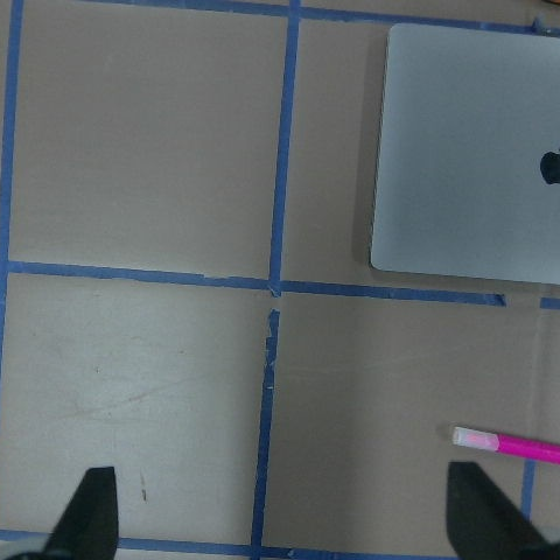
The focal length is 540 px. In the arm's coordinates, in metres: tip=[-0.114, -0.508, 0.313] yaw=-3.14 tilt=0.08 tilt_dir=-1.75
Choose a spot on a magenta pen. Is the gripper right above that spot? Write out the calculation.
Magenta pen: pixel (534, 449)
Spot straight below the gripper: (245, 338)
Gap right in the picture: about 0.253 m
Gap up in the picture: about -0.098 m
Picture right, in the arm's axes = (cos(yaw), sin(yaw)) = (cos(-3.14), sin(-3.14)) = (-1.000, -0.002)
Picture up, in the arm's axes = (-sin(yaw), cos(yaw)) = (0.002, -1.000)
Move = gap right * picture right + gap up * picture up = 0.253 * (-1.000, -0.002) + (-0.098) * (0.002, -1.000) = (-0.253, 0.097) m
New position = tip + move = (-0.114, -0.508) + (-0.253, 0.097) = (-0.367, -0.411) m
Length of the move = sqrt((-0.253)^2 + 0.097^2) = 0.271 m
Lined up (within 0.02 m)? 0.271 >= 0.02, so no
